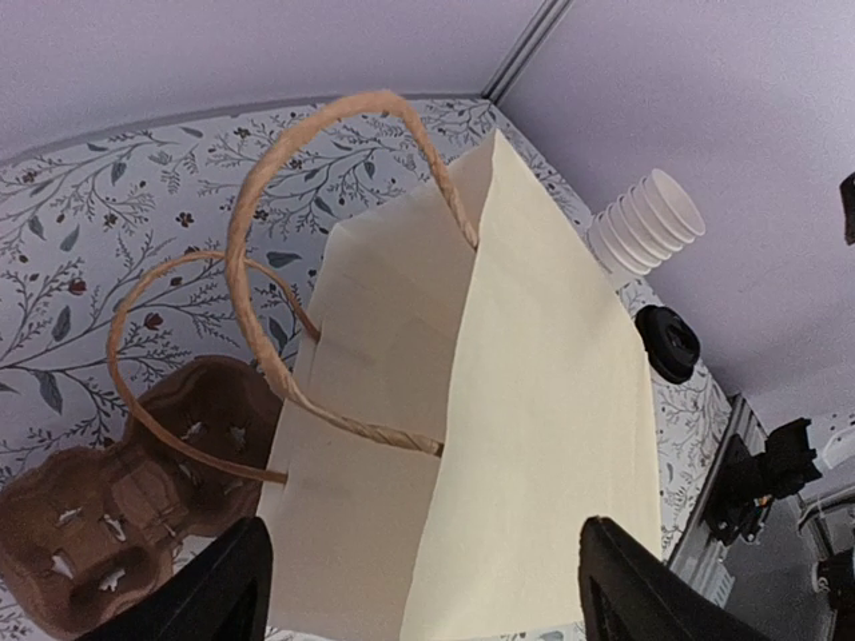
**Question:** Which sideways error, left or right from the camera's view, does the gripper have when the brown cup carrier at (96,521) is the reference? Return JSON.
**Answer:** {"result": "right"}

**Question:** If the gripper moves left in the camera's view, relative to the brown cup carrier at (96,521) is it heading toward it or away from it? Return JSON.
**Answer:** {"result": "toward it"}

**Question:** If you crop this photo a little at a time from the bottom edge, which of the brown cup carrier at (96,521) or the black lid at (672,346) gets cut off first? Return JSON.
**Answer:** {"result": "the brown cup carrier"}

